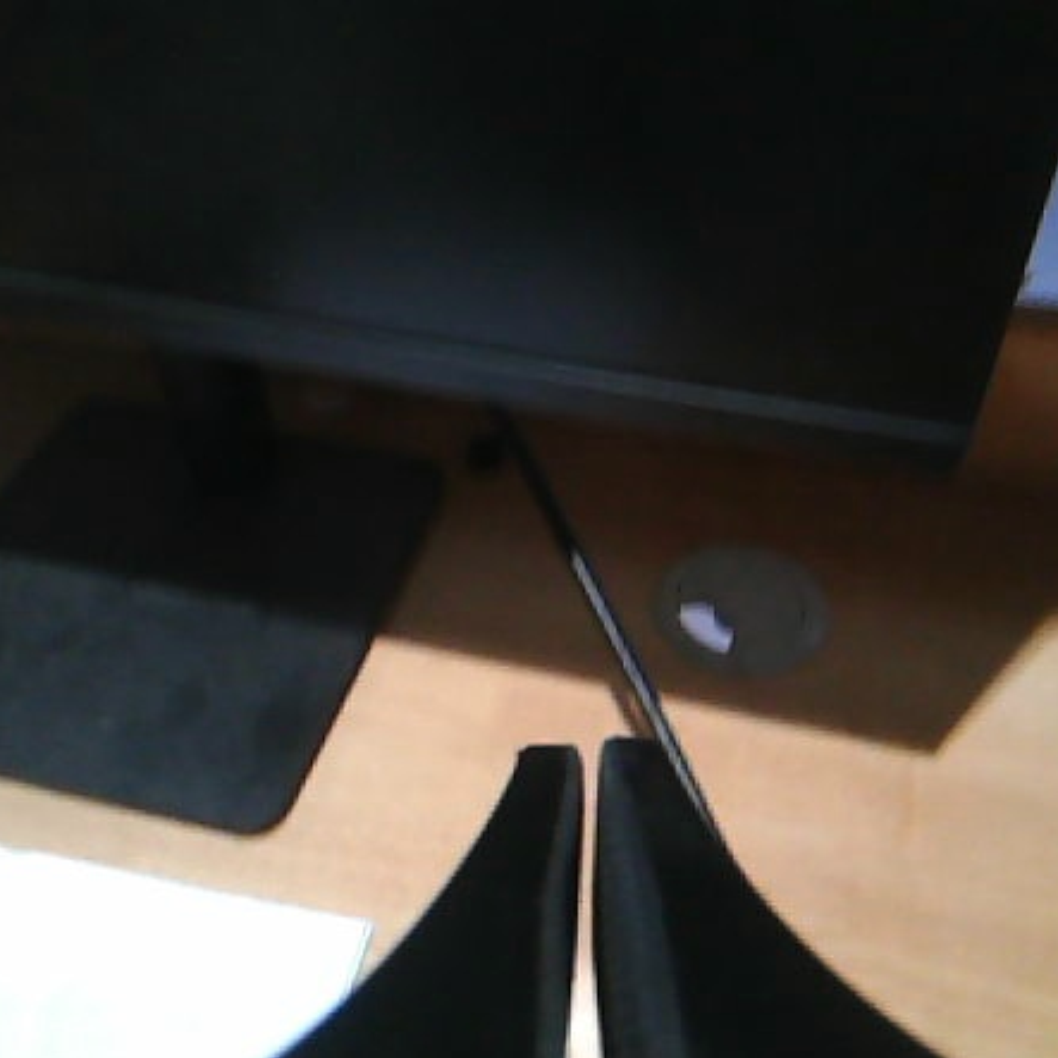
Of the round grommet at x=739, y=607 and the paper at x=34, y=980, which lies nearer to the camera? paper
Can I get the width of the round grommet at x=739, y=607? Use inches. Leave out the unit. 2.7
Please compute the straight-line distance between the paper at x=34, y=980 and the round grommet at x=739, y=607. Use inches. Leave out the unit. 10.6
